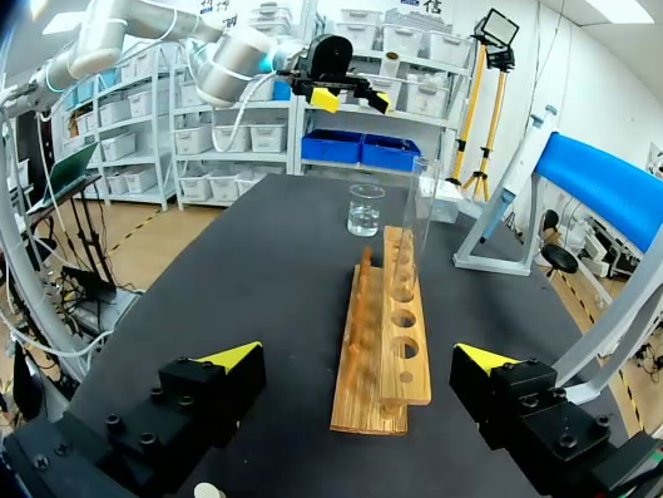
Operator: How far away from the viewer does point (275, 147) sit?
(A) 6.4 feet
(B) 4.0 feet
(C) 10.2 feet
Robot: (A)
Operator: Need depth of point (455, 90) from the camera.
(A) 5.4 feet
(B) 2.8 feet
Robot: (A)
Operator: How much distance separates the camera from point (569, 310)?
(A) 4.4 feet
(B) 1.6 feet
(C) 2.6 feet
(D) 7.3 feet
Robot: (A)
